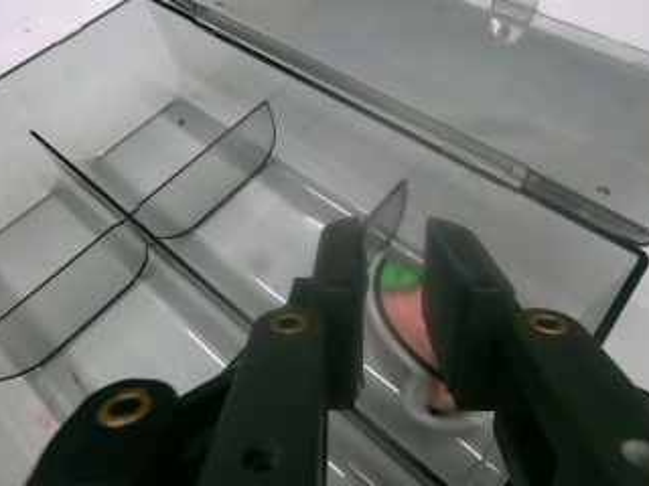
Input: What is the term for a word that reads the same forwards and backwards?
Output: Such a word is called a palindrome.
Input: Which has the larger distance to the camera, the spot at pixel x=635, y=90 or the spot at pixel x=9, y=401?
Output: the spot at pixel x=635, y=90
Input: The spot at pixel x=295, y=92 is how far from the camera (mm)?
Output: 177 mm
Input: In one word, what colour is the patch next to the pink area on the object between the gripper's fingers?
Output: Green
Input: Need depth of the spot at pixel x=595, y=77 from the camera. Use mm.
Output: 173 mm
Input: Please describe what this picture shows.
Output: A robotic gripper is reaching into a clear plastic container with compartments, where a rounded object is partly visible between its fingers.
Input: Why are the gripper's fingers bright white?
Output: The gripper's fingers are black, not bright white.
Input: How far off is the thin upright divider seen at x=388, y=215 from whoever took this picture (mm)?
Output: 131 mm
